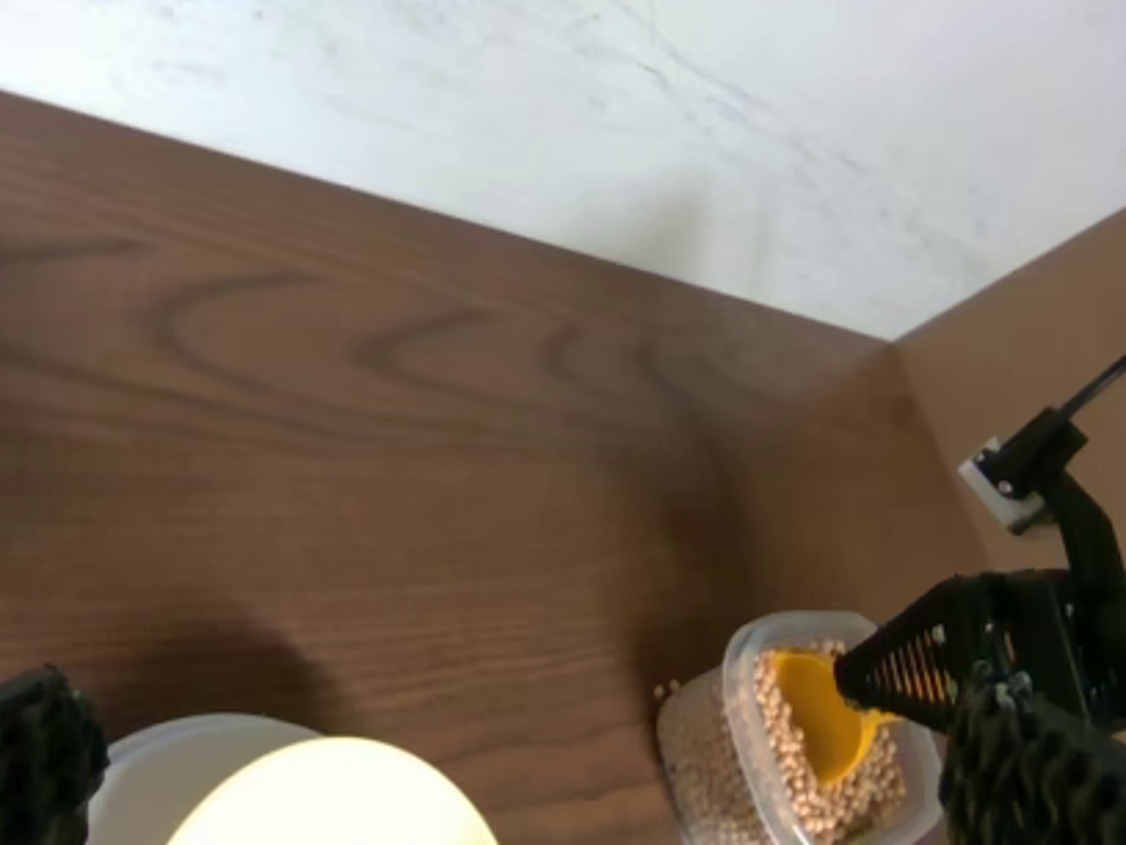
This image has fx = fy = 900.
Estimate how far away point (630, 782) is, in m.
0.433
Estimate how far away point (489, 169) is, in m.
0.507
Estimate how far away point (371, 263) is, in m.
0.475
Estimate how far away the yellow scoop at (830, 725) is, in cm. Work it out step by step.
Physical size ~ 5.9 cm
Endpoints: (775, 678), (865, 756)
Size in the image = sqrt((865 - 775)**2 + (756 - 678)**2) = 119 px
Depth = focal length * physical size / size in the image = 900 * 5.9 / 119 = 44.6 cm
